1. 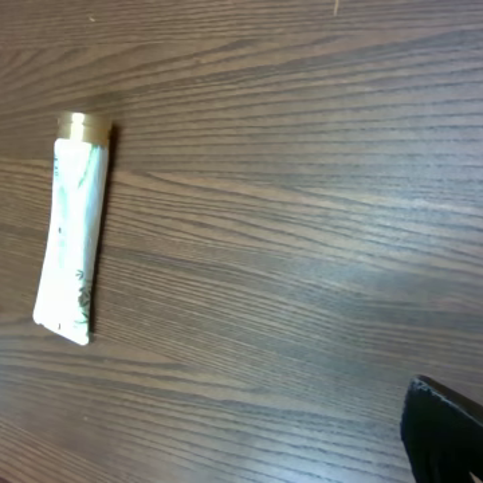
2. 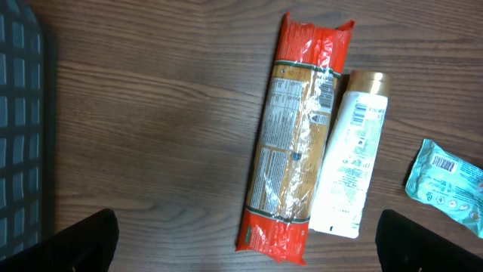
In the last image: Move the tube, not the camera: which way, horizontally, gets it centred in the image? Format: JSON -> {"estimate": "left"}
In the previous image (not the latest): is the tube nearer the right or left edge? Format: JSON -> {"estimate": "left"}
